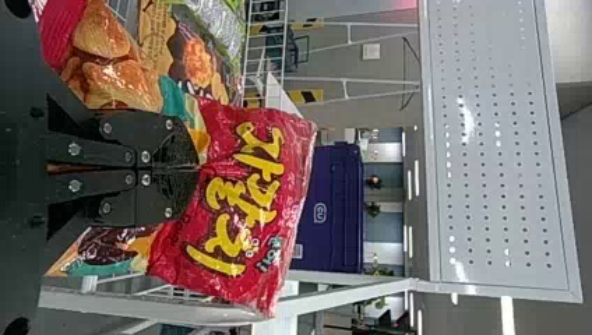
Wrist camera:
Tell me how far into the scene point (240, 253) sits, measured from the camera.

around 201 millimetres

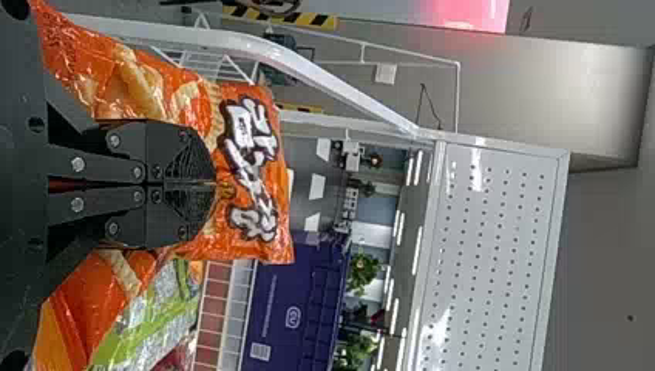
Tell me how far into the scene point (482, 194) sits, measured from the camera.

around 498 millimetres

